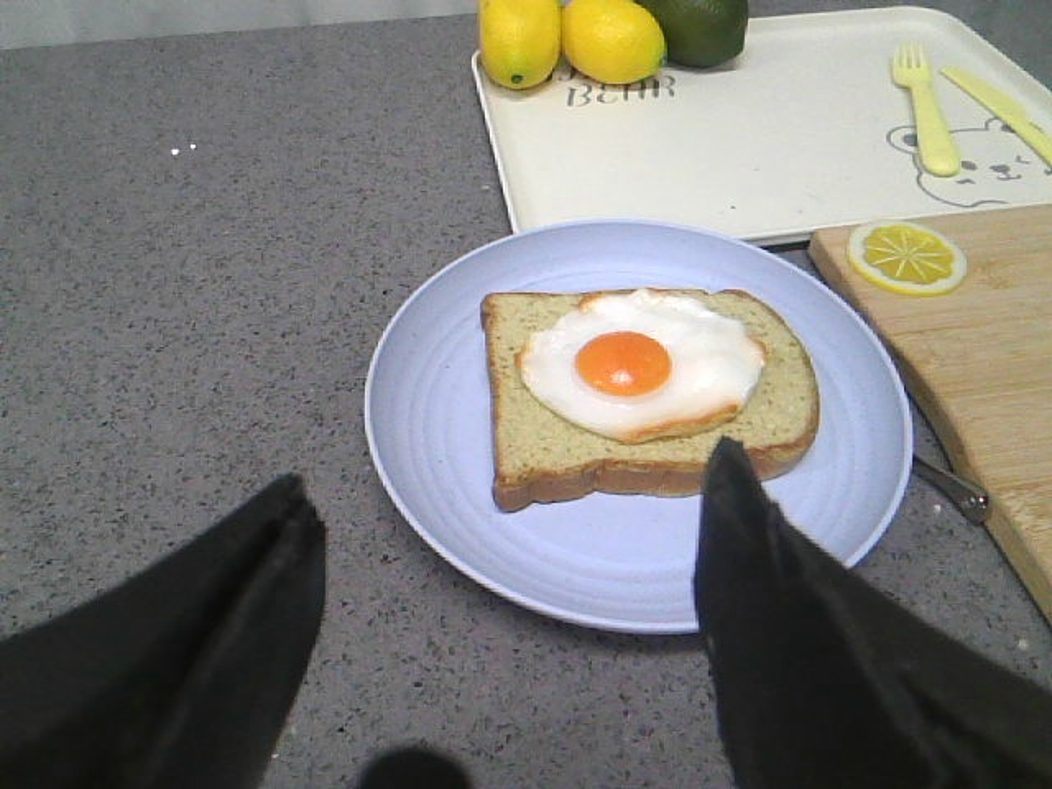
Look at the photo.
What's the depth to the fried egg? Answer in a sentence.
Answer:
Relative to the camera, the fried egg sits at a depth of 33.9 cm.
How far should the jaws open to grab the fried egg? Answer in a sentence.
Answer:
The real-world width of the fried egg is close to 9.0 cm.
Measure the straight-line distance from the bread @ (549, 459) to the plate @ (604, 559). Answer in a sentence.
Answer:
From the bread @ (549, 459) to the plate @ (604, 559) it is 4.4 cm.
If I'm looking through this camera, how far away is the bread? Answer in a sentence.
Answer:
The distance from the camera to the bread comes out to 32.2 cm.
